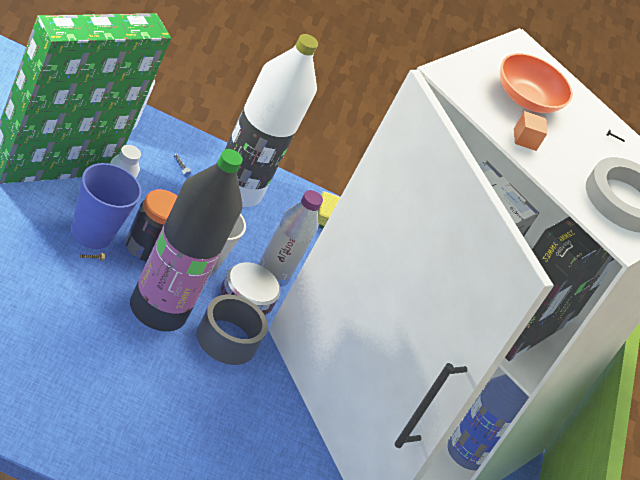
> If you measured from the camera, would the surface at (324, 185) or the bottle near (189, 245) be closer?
bottle near (189, 245)
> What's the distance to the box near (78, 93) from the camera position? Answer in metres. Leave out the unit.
2.62
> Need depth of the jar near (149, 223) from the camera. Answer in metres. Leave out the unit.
2.64
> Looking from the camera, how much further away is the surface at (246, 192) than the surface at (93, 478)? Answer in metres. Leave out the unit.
0.46
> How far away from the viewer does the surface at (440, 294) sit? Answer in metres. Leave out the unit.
2.33
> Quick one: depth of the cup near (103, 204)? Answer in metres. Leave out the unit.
2.59
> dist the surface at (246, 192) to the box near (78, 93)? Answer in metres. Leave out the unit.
0.35
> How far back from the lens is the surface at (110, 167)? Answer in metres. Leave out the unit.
2.66
